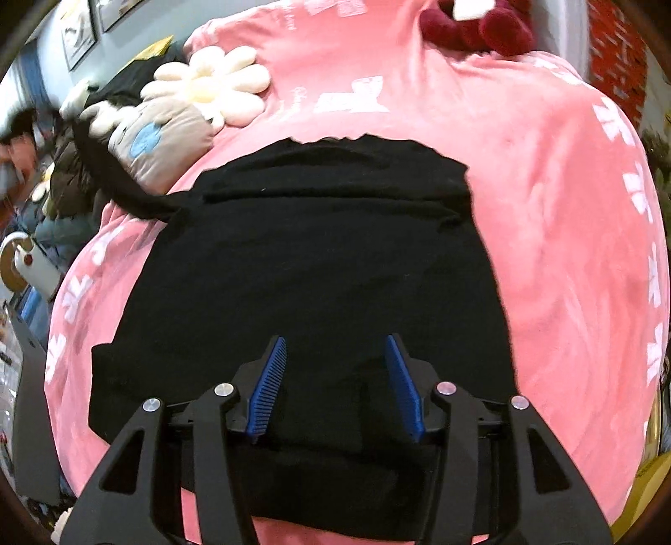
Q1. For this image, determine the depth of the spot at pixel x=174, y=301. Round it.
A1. 9 inches

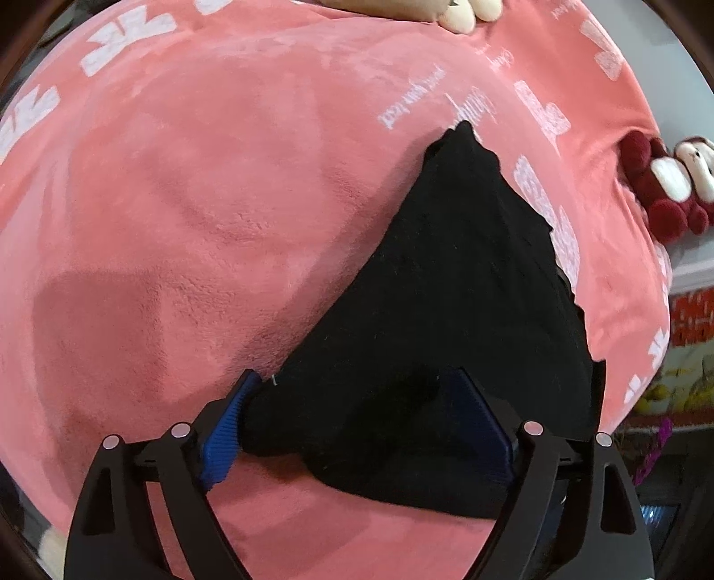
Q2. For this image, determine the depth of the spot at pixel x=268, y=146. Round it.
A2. 5 inches

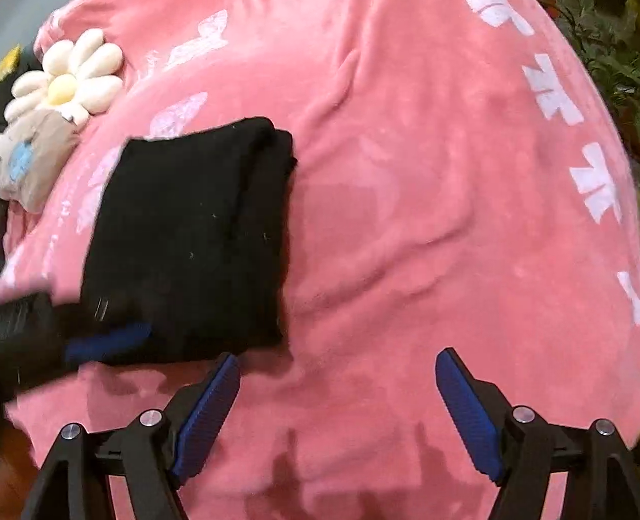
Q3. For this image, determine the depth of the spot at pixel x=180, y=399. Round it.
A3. 3 inches

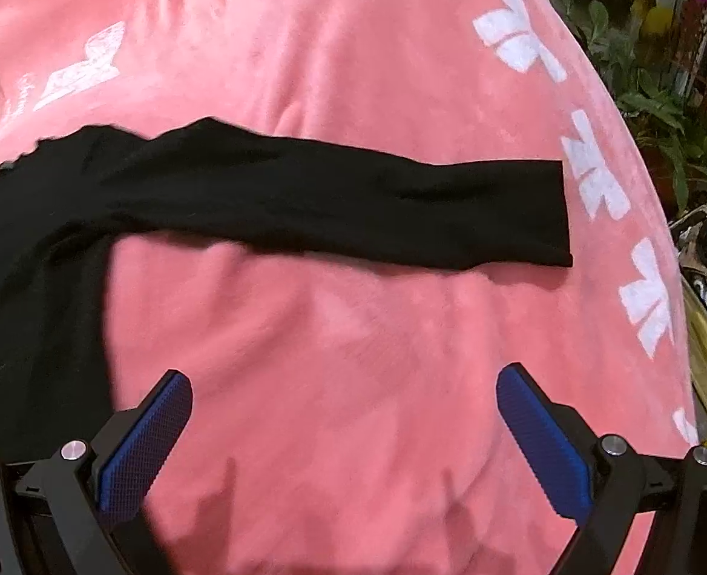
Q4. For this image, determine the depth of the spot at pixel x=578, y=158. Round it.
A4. 11 inches

